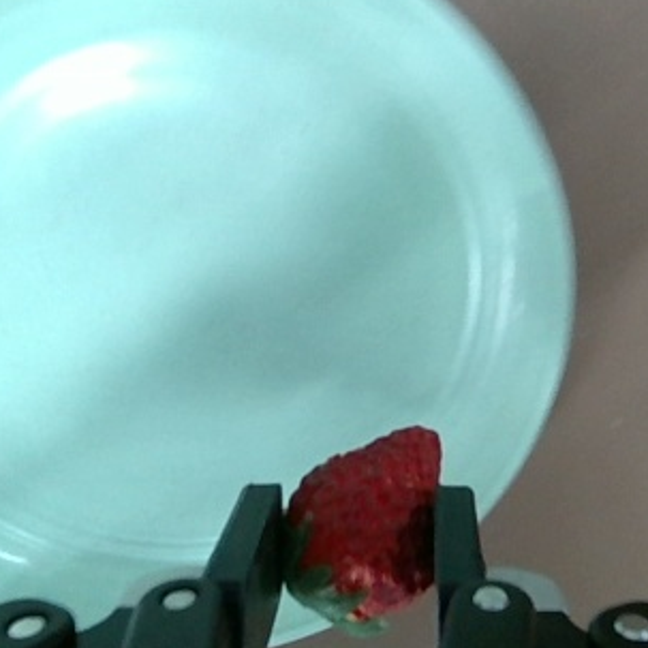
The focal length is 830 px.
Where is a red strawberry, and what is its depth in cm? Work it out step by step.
Location: (366, 522)
Opposite edges: (354, 625), (367, 443)
Size in the image = √((367 − 354)² + (625 − 443)²) = 182 px
Actual size ≈ 3.3 cm
Distance from the camera = focal length × actual size ÷ size in the image = 830 × 3.3 ÷ 182 = 15.0 cm
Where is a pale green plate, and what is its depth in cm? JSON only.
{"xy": [144, 232], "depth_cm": 21.4}
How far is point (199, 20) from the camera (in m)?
0.202
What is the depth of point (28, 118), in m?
0.202
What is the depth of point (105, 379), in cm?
22.3
